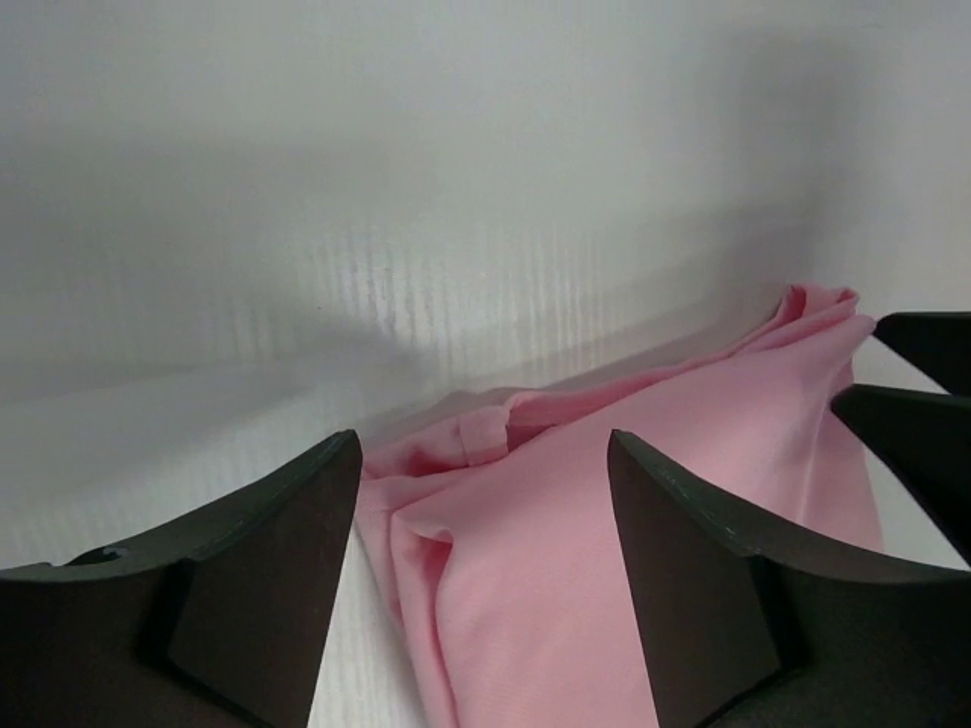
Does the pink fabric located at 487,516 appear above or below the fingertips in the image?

below

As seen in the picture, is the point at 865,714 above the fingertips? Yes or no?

no

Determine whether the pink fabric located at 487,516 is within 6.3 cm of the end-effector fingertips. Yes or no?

yes

